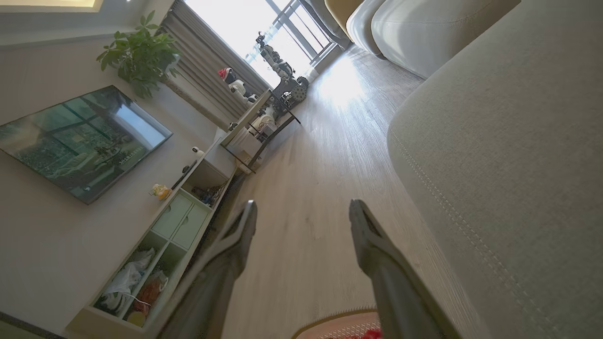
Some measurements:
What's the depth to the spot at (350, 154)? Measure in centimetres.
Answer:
121.0 centimetres
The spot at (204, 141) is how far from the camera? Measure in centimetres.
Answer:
293.9 centimetres
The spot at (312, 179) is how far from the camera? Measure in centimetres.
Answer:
135.4 centimetres
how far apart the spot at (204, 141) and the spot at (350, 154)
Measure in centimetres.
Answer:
228.3 centimetres
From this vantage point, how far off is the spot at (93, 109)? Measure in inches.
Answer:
79.3 inches
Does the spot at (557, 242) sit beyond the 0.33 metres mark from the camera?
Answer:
No
